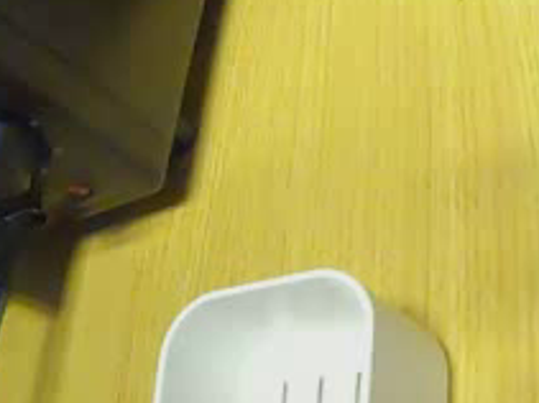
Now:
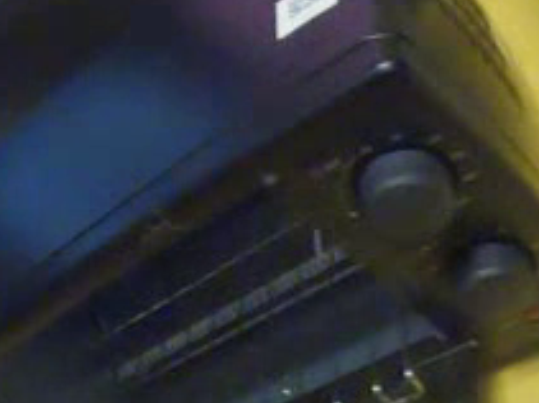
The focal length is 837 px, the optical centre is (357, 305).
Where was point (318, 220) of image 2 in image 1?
out of view
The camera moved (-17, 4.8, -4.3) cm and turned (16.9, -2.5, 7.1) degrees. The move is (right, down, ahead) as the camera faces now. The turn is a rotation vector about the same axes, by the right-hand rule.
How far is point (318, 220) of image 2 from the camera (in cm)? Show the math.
Match in image 1: out of view, so can't triangulate
Depth ≈ 29.9 cm
